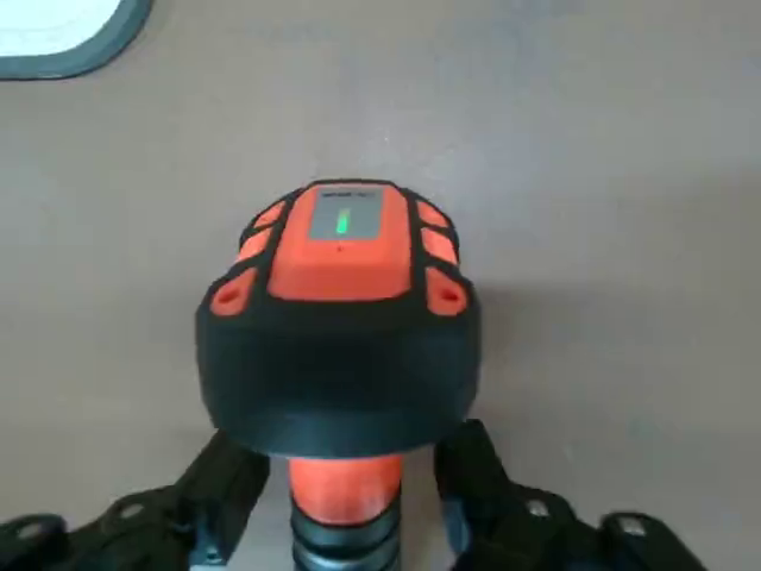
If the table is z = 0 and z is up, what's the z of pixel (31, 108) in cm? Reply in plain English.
Its height is 0.0 centimetres.

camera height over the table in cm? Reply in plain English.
The camera is at 18.2 centimetres.

